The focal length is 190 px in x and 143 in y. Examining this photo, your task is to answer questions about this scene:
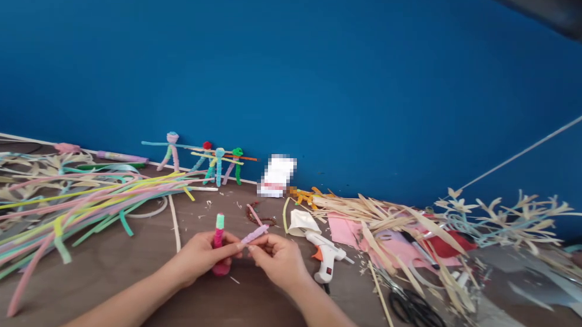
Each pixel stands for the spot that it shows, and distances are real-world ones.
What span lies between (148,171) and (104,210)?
196mm

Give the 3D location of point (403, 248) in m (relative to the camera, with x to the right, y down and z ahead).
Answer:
(0.288, 0.294, 0.503)

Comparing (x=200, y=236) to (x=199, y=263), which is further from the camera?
(x=200, y=236)

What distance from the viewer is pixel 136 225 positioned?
31.3cm

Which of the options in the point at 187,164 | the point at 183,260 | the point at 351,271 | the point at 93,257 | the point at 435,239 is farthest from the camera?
the point at 435,239

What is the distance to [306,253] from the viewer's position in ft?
1.29

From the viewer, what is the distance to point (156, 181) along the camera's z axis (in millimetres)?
388

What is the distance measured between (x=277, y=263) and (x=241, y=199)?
10.05 inches

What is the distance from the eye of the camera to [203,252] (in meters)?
0.24

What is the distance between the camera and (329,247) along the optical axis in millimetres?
404

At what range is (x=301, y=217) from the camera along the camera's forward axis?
0.45 meters

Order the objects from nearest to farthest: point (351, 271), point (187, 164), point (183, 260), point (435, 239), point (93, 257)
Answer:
1. point (183, 260)
2. point (93, 257)
3. point (351, 271)
4. point (187, 164)
5. point (435, 239)

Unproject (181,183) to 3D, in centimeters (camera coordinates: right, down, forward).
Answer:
(-24.9, 6.0, 40.8)

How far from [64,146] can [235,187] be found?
41.8cm

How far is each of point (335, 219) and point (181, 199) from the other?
40.2 centimetres

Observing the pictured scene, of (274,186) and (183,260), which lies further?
(274,186)

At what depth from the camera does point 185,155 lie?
0.46 metres

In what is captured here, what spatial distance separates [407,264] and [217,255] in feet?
1.49

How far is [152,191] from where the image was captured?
35.7 centimetres

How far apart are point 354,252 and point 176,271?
0.38 meters

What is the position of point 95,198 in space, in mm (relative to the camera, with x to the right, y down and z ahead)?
(-336, 79, 290)

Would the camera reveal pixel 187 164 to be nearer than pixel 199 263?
No

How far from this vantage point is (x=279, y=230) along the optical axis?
0.42 meters
